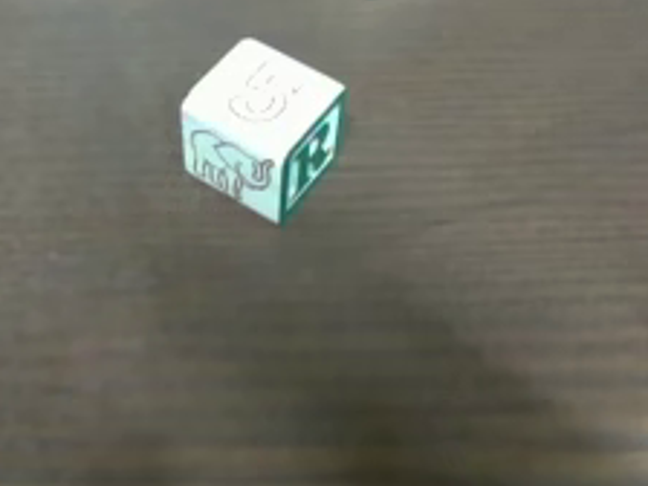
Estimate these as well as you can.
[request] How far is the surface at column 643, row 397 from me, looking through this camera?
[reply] About 227 mm from the camera.
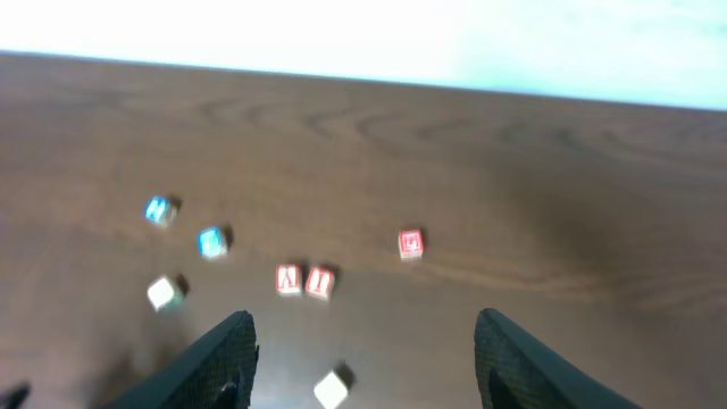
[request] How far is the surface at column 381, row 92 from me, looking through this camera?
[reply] About 668 mm from the camera.
